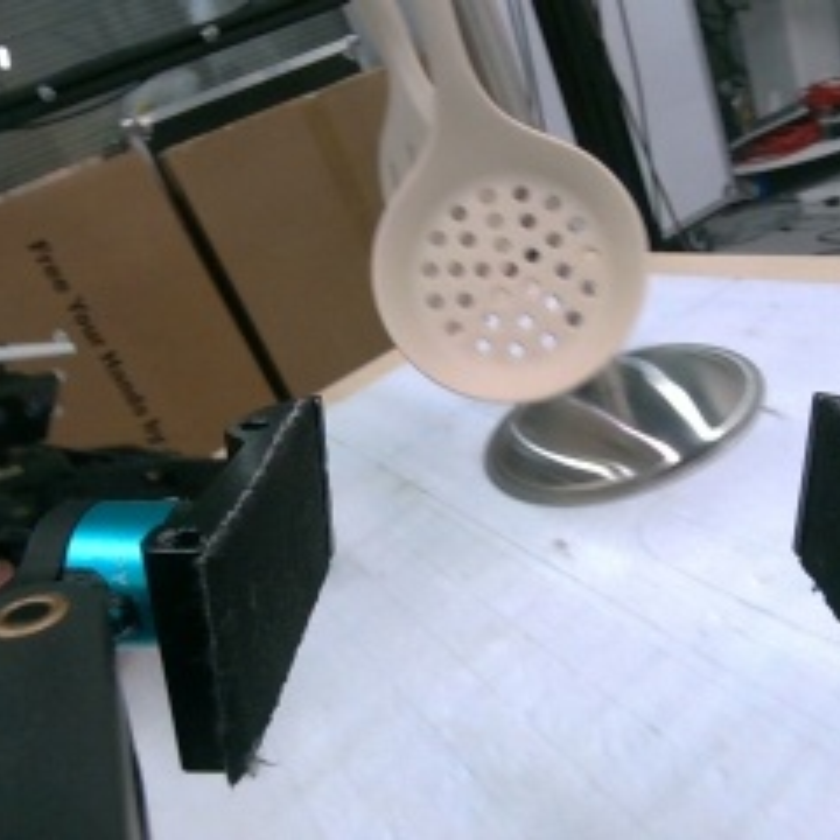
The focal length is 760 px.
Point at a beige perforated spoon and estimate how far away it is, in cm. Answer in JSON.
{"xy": [509, 239], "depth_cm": 29.5}
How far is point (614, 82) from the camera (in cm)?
138.3
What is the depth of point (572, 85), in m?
1.376
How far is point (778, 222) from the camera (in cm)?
247.9
